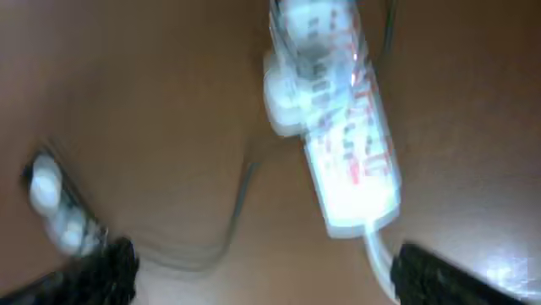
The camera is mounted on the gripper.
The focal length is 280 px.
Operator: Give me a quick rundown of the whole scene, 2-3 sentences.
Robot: A blurry view of a brown surface with a long white object that looks like a power strip, with a white cord at its lower end. A dark cable curves across the middle, and a smaller dark and whitish object lies at the left. Black gripper fingers show at the bottom left and bottom right.
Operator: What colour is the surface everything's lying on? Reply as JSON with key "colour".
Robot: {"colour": "brown"}
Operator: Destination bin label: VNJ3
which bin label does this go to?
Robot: Bin VNJ3
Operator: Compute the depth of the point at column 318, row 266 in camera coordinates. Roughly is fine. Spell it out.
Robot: twenty-eight centimetres
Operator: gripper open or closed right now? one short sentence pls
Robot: The gripper is open.
